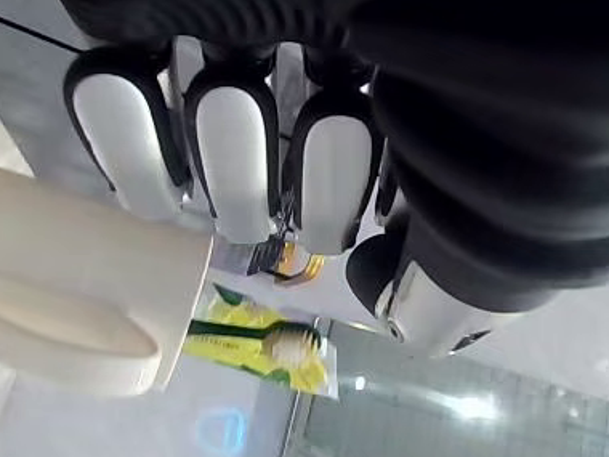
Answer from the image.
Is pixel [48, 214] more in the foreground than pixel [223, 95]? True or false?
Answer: False.
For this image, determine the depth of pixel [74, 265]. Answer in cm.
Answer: Approx. 19.0 cm.
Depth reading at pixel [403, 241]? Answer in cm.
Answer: Approx. 10.1 cm.
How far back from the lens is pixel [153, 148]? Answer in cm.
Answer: Approx. 9.8 cm.
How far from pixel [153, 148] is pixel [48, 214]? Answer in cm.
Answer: Approx. 12.4 cm.
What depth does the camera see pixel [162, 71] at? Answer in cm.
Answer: Approx. 9.0 cm.
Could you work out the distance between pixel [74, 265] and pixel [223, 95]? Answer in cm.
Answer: Approx. 13.4 cm.
